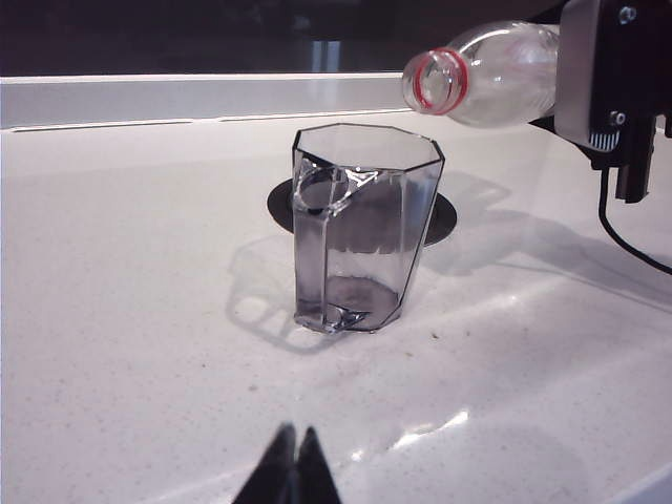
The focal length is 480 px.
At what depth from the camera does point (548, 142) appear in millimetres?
670

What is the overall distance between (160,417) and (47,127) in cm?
50.0

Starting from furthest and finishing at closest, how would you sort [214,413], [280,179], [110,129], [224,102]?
[224,102] > [110,129] > [280,179] > [214,413]

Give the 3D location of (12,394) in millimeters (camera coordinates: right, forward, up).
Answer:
(-156, 224, -66)

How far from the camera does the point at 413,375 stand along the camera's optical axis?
0.253 meters

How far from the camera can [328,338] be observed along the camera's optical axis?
274 millimetres

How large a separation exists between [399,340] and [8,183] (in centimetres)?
38.1

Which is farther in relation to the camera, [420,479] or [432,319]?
[432,319]

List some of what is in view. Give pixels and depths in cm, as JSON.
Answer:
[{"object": "table", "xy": [126, 314], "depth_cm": 28.0}]

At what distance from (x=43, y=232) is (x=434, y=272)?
0.950 ft

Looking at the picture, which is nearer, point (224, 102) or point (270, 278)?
point (270, 278)

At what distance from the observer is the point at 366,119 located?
28.24 inches

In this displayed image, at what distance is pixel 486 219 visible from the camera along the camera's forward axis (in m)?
0.432

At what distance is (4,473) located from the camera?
189 millimetres

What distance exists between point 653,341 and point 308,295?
0.219m

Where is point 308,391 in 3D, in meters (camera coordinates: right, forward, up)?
(-0.018, 0.238, -0.069)

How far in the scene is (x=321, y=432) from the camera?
8.57 inches

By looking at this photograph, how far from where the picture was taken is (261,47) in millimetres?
671
